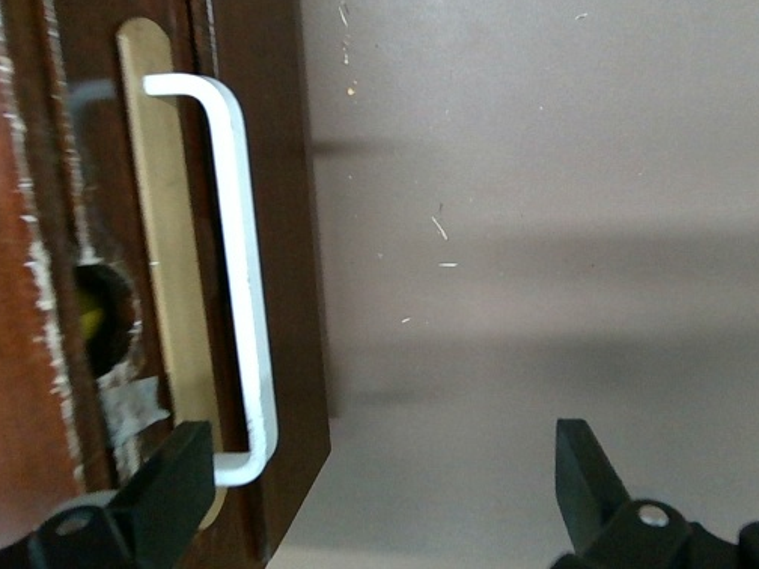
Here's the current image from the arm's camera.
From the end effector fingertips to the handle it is 101 millimetres.
